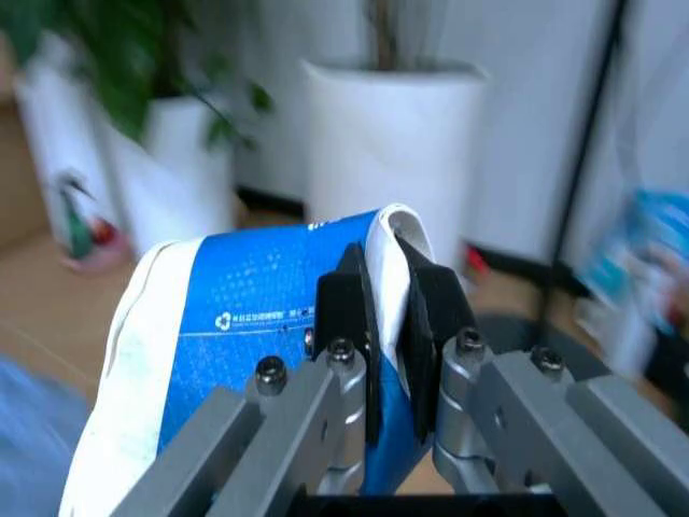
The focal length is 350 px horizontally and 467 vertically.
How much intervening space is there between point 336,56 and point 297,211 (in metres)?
0.483

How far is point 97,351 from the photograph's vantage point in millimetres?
907

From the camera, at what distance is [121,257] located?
48.77 inches

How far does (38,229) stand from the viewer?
1.348 metres

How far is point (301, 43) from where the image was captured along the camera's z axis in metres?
1.238

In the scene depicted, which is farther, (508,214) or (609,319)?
(508,214)

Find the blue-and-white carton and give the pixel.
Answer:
(258,323)

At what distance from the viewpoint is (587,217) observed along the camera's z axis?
1.014 metres

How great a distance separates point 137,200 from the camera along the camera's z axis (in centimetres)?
106.1

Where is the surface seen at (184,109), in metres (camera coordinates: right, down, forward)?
(-0.453, -0.329, 1.003)

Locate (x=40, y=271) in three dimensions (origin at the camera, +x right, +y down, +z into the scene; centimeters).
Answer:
(-102.3, 2.6, 117.5)

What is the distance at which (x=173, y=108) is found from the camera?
3.224 feet

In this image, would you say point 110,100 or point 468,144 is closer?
point 468,144

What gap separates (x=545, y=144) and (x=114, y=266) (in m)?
1.416

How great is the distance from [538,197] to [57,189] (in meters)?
1.543

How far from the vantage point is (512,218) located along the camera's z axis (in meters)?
1.114

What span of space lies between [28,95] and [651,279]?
179.5 centimetres

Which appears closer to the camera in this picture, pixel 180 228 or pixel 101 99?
pixel 101 99
